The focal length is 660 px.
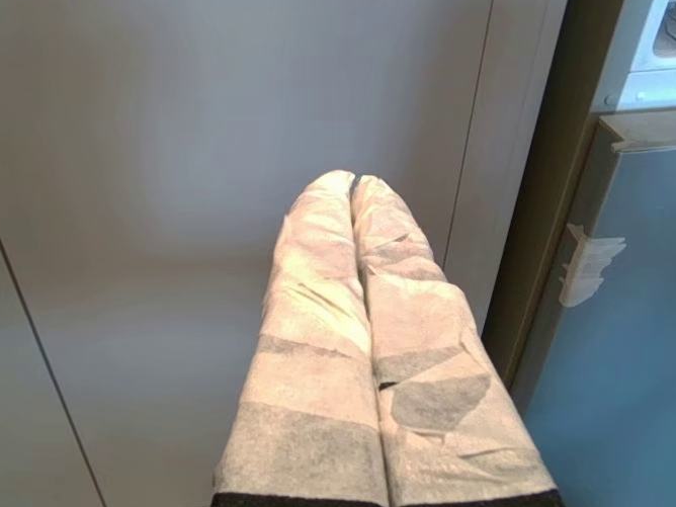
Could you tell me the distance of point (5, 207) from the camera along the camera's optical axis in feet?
1.889

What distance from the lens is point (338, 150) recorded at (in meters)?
0.614

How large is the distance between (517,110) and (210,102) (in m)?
0.288

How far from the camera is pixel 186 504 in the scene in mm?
1012

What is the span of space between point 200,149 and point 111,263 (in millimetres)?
162

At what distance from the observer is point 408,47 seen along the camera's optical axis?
0.558m

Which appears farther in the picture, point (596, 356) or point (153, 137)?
point (596, 356)

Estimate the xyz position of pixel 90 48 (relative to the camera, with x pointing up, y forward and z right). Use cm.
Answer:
(15.9, 49.5, -19.2)

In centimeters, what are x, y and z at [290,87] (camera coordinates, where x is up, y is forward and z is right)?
(14.1, 55.9, -4.1)

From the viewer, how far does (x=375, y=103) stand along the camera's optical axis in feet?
1.931

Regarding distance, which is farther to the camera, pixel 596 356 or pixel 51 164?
pixel 596 356

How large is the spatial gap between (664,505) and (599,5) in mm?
866

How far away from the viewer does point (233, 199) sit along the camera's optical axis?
62.7 cm

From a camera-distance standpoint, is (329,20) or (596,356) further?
(596,356)

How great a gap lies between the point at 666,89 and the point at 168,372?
60.6 cm

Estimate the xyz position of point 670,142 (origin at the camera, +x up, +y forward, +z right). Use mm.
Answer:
(97, 590, 287)

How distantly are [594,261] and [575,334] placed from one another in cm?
11.1

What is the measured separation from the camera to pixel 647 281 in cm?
70.2

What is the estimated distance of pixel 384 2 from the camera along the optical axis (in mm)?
526

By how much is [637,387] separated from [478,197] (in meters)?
0.343

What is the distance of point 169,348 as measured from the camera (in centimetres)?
75.4
